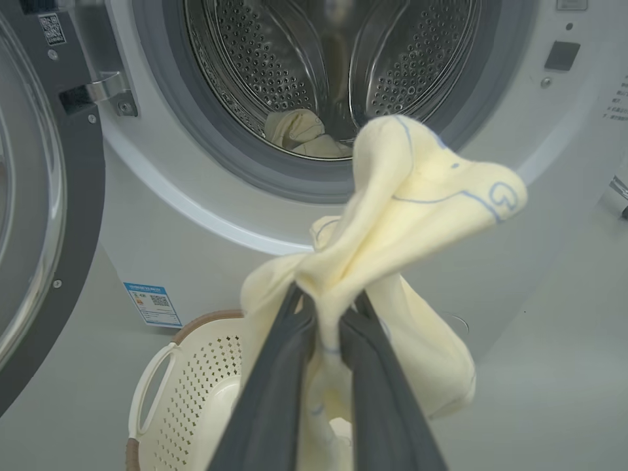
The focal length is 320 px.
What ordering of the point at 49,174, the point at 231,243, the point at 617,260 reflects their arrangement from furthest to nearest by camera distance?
the point at 617,260 > the point at 231,243 > the point at 49,174

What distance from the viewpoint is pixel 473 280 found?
40.8cm

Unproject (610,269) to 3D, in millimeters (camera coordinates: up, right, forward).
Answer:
(-81, 695, 713)

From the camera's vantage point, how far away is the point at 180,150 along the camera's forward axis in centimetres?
34.3

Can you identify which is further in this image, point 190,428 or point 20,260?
point 190,428

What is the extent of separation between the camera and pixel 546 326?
0.595 meters

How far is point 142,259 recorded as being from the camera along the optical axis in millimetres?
439

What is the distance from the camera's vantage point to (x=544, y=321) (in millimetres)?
604

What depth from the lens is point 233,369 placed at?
50.6 centimetres

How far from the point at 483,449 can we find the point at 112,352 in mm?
611

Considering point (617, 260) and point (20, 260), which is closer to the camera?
point (20, 260)

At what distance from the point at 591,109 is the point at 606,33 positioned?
0.059 meters

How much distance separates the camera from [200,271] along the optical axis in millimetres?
444

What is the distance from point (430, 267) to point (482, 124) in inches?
7.06

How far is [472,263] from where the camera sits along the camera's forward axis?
0.387m

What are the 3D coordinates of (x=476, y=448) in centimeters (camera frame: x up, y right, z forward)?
(-30.3, 22.9, 44.6)

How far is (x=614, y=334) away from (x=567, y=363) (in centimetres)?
14.6

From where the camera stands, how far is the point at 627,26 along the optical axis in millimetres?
219

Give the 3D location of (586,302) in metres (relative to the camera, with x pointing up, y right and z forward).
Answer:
(-0.141, 0.568, 0.641)

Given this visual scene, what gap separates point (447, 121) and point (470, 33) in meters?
0.076

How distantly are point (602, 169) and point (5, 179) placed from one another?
1.626 ft

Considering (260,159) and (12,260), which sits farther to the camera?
(260,159)

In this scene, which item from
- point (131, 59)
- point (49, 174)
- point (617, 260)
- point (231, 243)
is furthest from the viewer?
point (617, 260)
